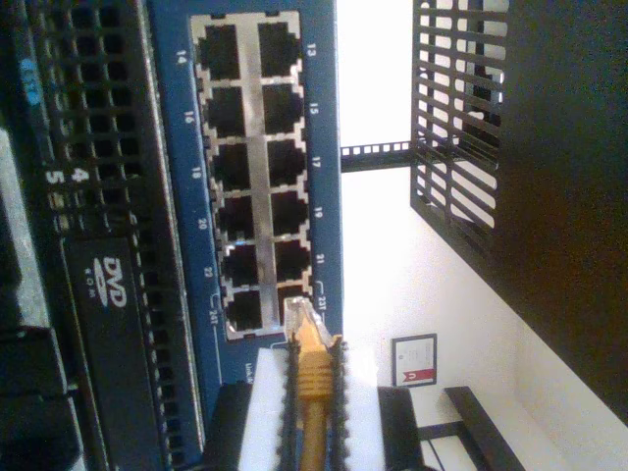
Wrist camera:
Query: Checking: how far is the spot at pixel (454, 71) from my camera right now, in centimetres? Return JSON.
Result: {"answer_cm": 48.6}
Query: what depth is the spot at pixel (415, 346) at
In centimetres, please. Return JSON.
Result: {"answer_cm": 463.2}
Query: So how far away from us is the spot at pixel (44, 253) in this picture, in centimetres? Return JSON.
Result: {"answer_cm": 14.3}
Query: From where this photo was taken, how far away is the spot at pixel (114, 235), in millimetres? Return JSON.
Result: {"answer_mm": 144}
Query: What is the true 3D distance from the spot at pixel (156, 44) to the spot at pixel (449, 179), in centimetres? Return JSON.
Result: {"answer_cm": 42.1}
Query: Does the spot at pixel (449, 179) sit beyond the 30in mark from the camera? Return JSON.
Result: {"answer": false}
